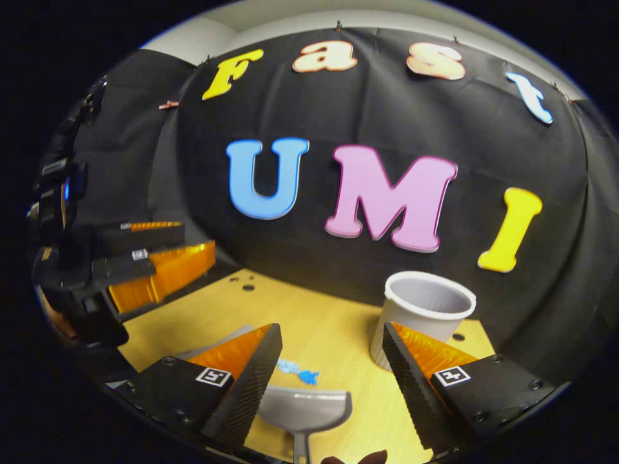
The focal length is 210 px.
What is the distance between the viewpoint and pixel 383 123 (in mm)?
443

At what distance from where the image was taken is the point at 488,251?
41.6 cm

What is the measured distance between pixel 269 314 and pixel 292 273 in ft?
0.61

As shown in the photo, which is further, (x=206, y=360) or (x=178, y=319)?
(x=178, y=319)

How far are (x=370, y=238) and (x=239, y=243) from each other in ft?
1.65

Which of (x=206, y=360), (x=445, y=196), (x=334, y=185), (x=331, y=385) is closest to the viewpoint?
(x=206, y=360)

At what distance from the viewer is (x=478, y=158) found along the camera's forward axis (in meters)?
0.37

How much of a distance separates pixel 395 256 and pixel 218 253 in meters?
0.71

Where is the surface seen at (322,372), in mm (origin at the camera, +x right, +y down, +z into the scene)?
(22, 384, 391)

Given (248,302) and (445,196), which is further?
(248,302)

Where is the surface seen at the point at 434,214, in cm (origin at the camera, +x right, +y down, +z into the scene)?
(32.3, -5.5, 46.3)

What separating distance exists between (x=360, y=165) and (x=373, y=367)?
23.78 inches

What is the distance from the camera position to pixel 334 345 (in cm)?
49.8

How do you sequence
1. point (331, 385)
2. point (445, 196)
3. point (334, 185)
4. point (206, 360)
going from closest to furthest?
point (206, 360) → point (331, 385) → point (445, 196) → point (334, 185)

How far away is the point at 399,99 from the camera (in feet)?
1.31

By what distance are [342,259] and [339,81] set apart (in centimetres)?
62.4

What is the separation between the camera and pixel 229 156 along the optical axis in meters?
0.67

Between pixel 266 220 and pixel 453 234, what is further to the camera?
pixel 266 220

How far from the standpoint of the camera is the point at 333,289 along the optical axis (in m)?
0.68

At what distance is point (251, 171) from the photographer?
2.134 ft

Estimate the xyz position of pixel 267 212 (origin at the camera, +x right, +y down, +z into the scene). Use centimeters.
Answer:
(-14.2, -7.5, 67.8)

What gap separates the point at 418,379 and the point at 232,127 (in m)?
0.84

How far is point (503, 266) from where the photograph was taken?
0.40 metres
